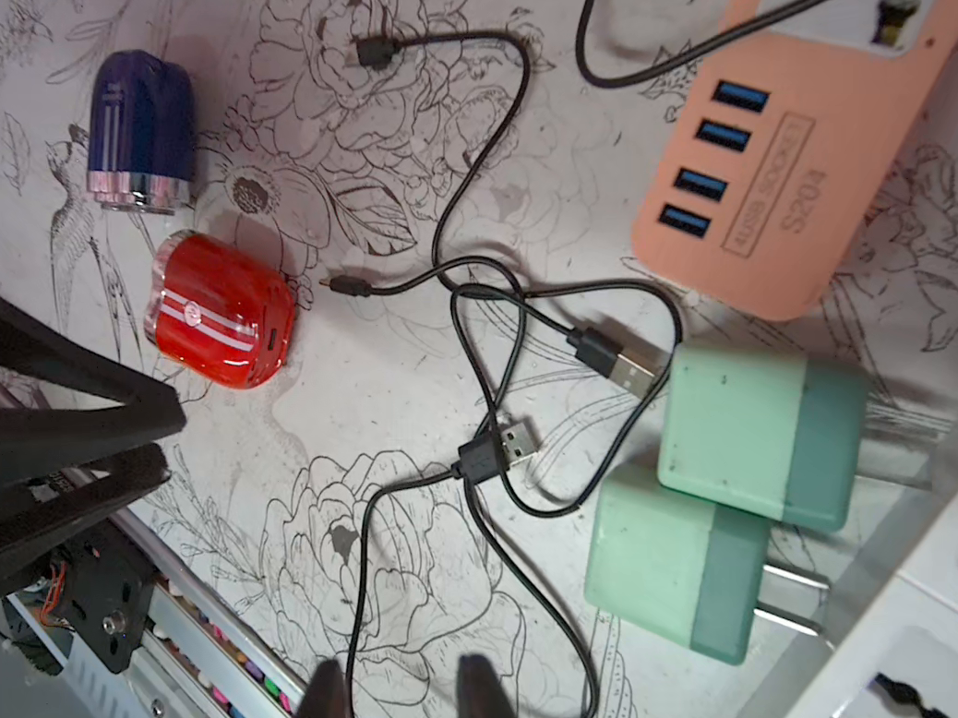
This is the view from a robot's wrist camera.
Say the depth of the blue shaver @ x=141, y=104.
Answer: 28.7 centimeters
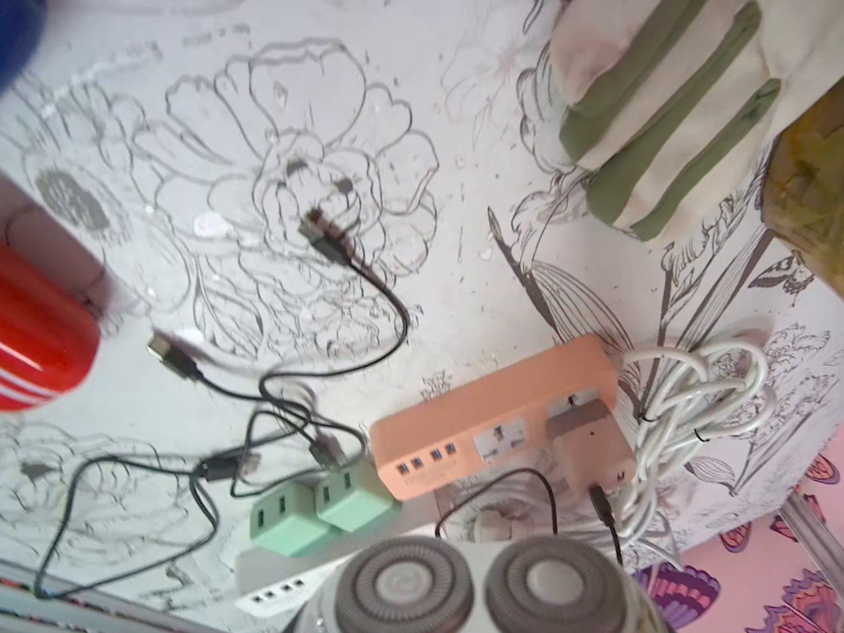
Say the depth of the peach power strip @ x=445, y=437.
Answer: 28.2 centimeters
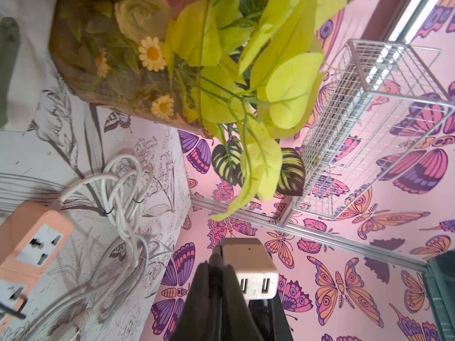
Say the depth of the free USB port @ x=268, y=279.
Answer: 14.7 centimeters
